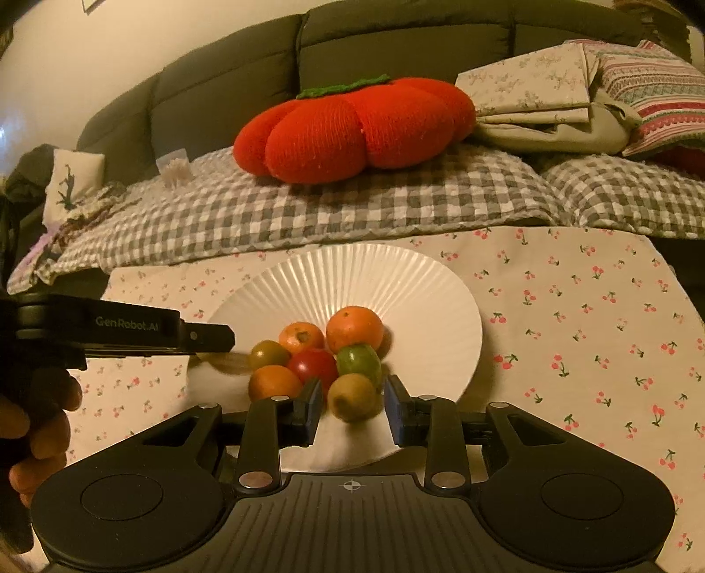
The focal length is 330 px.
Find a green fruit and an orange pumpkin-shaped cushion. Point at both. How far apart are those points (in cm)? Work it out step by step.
Green fruit: at (356, 359), depth ≈ 20.3 cm
Orange pumpkin-shaped cushion: at (397, 124), depth ≈ 33.1 cm
Gap across the image ≈ 24.3 cm
Depth gap = 33.1 − 20.3 = 12.8 cm
Straight-line distance = √(gap across the image² + depth gap²) = √(24.3² + 12.8²) = 27.5 cm
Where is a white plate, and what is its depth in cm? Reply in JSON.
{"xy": [429, 311], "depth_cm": 23.9}
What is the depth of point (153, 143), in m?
0.917
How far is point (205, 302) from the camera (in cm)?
35.3
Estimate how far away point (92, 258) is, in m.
0.511
